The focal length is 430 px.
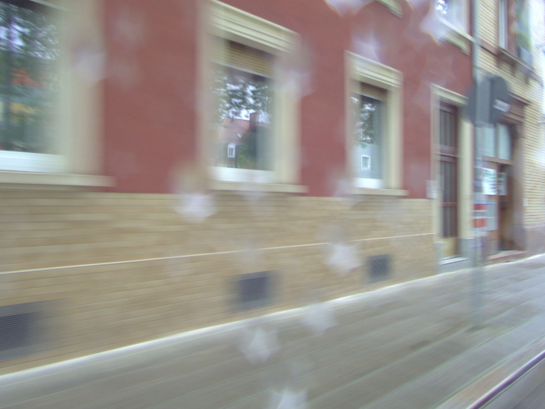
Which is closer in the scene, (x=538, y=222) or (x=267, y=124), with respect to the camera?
(x=267, y=124)

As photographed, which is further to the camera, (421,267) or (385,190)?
(421,267)

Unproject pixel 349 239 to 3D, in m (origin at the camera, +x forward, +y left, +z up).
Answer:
(6.31, -1.11, -0.49)

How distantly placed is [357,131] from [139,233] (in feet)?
15.4

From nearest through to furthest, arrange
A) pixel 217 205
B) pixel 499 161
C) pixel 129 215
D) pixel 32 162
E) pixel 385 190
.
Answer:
pixel 32 162
pixel 129 215
pixel 217 205
pixel 385 190
pixel 499 161

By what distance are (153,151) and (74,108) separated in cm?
84

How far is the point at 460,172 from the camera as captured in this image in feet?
32.3

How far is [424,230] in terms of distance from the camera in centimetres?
799

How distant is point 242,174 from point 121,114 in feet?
5.68

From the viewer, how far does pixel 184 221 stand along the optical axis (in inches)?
174

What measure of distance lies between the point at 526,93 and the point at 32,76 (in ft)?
39.4

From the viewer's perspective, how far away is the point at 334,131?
6.19 m

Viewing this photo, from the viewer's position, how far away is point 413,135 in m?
7.68

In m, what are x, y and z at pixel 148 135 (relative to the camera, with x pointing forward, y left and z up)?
(4.13, 1.23, 0.66)

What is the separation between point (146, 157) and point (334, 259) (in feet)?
10.2

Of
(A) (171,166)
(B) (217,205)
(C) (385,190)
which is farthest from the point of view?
(C) (385,190)

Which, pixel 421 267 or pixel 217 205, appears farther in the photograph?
pixel 421 267

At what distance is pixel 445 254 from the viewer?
9.03 m

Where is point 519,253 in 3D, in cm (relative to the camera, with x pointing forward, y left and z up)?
(1096, -602, -116)

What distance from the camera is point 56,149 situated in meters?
3.63

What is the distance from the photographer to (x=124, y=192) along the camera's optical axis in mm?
3957

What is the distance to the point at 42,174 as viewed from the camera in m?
3.58

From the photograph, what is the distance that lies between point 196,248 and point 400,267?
409cm
